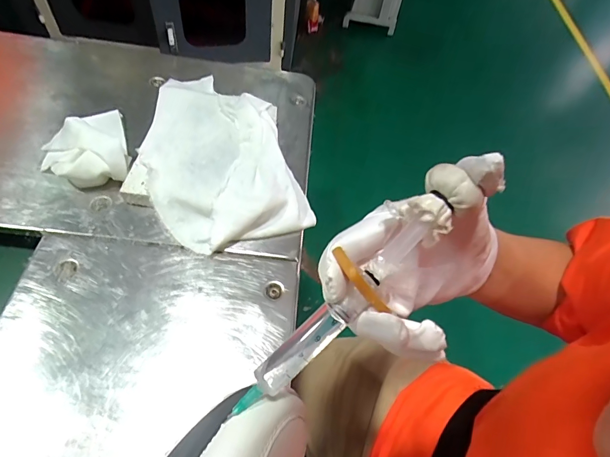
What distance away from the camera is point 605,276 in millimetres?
268

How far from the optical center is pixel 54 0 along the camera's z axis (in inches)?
56.46

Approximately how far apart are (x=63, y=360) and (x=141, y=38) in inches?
59.46

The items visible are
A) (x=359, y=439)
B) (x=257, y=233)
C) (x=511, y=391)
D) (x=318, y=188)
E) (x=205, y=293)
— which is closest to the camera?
(x=511, y=391)

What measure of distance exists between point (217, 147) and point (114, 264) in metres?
0.155

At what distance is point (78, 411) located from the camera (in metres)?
0.271

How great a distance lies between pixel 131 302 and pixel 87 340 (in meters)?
0.042

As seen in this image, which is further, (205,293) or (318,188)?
(318,188)

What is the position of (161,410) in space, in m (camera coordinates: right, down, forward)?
(-0.105, 0.134, 0.278)

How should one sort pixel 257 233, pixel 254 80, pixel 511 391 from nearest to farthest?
pixel 511 391 < pixel 257 233 < pixel 254 80

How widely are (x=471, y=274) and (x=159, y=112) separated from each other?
1.165ft

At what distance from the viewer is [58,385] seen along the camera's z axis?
0.279 meters

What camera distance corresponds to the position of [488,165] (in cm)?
18.1

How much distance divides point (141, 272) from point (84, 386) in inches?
3.81

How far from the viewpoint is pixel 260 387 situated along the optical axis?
0.193m

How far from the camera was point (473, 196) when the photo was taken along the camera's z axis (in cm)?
19.0

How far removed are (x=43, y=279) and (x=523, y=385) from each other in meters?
0.391

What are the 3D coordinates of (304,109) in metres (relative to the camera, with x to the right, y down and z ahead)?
(-0.001, -0.152, 0.480)

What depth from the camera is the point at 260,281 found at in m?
0.344

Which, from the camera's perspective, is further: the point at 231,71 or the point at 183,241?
the point at 231,71

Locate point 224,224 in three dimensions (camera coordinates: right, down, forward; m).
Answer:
(-0.075, -0.004, 0.352)

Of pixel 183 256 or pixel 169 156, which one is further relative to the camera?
pixel 169 156

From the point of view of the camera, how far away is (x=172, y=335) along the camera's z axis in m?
0.308
